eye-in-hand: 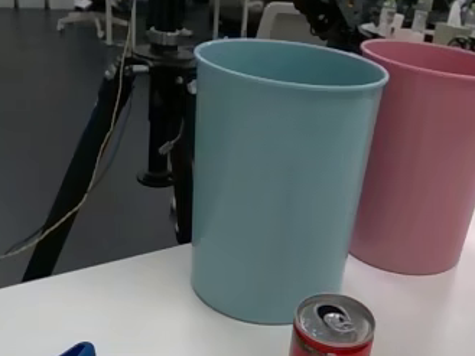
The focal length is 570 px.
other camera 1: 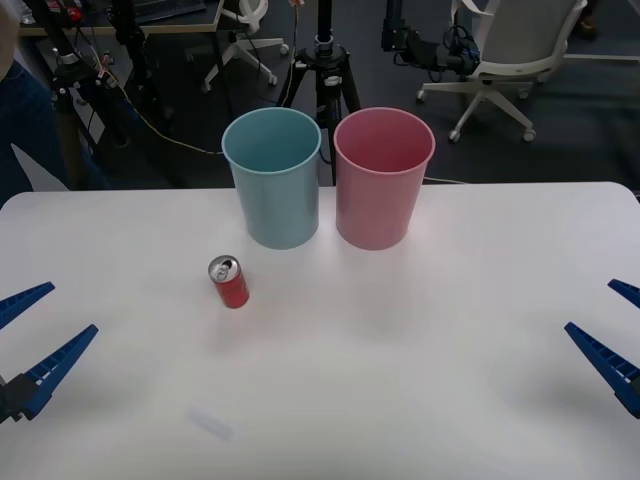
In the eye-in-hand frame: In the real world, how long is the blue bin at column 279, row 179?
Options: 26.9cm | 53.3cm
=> 26.9cm
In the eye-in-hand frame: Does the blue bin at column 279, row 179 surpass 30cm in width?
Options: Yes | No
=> No
